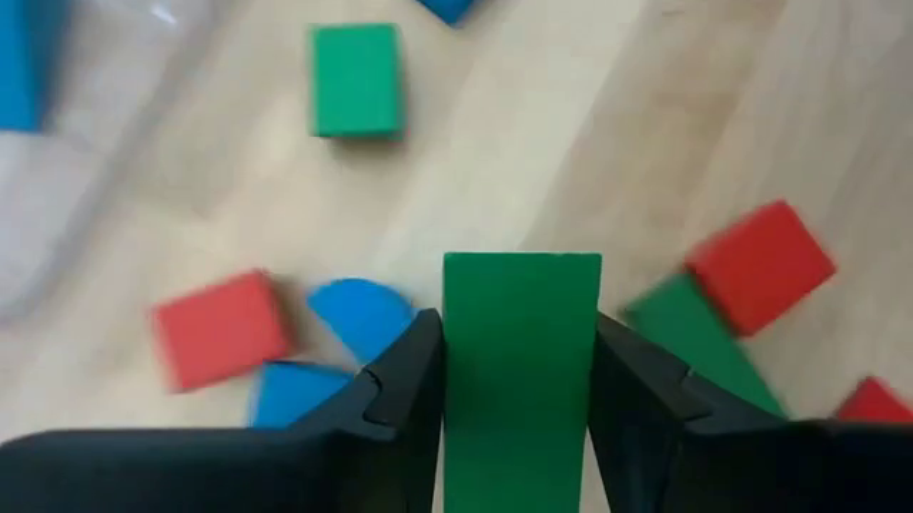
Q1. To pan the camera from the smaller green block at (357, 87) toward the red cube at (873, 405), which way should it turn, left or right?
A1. right

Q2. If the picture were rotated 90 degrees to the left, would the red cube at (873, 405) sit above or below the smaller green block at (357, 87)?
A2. above

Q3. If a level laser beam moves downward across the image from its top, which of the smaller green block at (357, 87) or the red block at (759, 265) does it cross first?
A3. the smaller green block

